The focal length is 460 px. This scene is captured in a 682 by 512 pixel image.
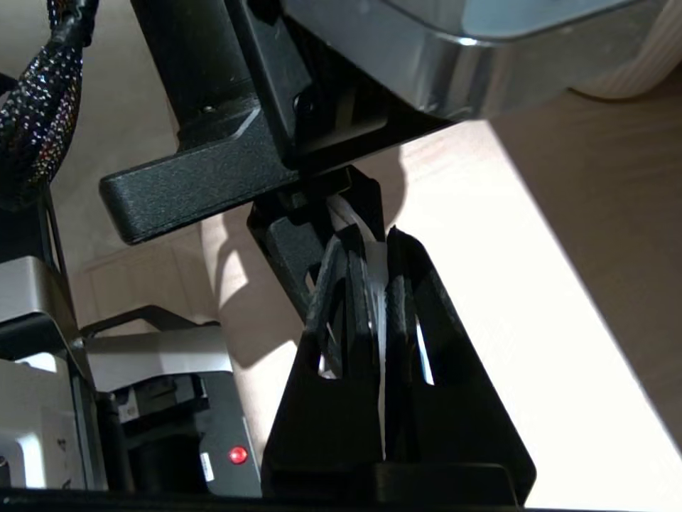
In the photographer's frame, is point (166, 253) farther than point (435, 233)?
Yes

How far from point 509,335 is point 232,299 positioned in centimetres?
16.2

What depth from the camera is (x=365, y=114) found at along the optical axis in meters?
0.112

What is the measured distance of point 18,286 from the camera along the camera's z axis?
1.199 feet

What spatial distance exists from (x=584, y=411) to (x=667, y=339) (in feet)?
0.217

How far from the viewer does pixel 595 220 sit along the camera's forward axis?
285mm

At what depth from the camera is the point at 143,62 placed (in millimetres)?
1364

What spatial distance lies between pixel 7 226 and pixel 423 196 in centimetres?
35.9

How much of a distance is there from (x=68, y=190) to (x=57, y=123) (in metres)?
1.272

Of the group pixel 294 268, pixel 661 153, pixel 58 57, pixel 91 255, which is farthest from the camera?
pixel 91 255

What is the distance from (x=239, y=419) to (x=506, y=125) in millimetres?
608

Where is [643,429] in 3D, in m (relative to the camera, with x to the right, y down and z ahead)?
(0.159, 0.091, 0.238)

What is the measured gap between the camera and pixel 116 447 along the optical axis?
1.410 feet

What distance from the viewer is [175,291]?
108.6 cm

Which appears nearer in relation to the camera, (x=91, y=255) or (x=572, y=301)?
(x=572, y=301)

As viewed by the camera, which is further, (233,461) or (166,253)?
(166,253)

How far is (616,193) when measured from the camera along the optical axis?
0.959 ft

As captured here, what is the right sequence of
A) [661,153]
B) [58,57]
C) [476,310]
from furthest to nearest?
[661,153], [476,310], [58,57]

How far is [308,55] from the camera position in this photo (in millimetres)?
101

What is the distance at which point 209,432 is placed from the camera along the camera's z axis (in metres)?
0.724

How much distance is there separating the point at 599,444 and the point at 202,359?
2.096ft

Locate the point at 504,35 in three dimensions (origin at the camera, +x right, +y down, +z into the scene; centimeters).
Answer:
(1.7, -2.3, 4.8)

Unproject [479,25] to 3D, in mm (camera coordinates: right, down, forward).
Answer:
(15, -24, 48)
